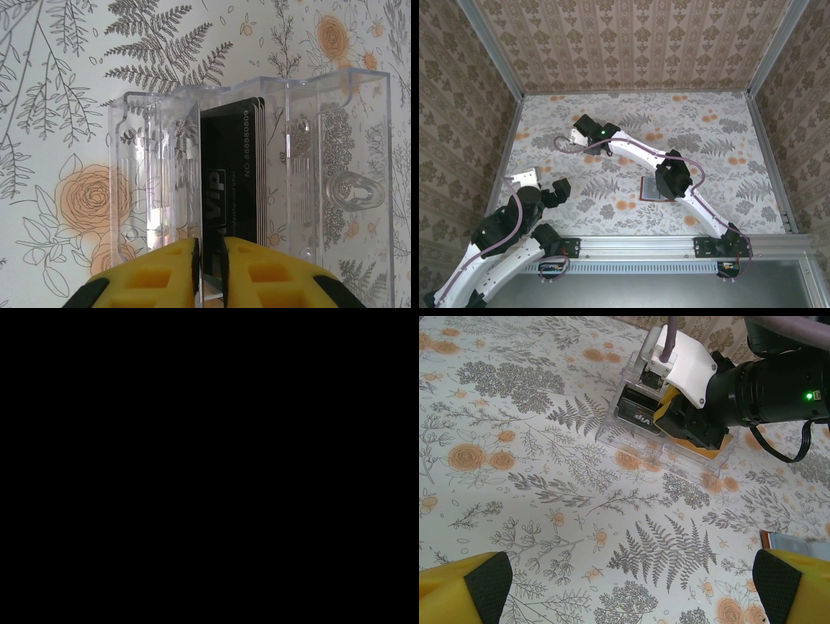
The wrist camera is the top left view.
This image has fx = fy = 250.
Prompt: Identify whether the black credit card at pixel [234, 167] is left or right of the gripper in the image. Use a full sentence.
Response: From the hand's current position, the black credit card at pixel [234, 167] is to the right.

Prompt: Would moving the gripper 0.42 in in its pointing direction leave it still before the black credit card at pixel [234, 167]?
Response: yes

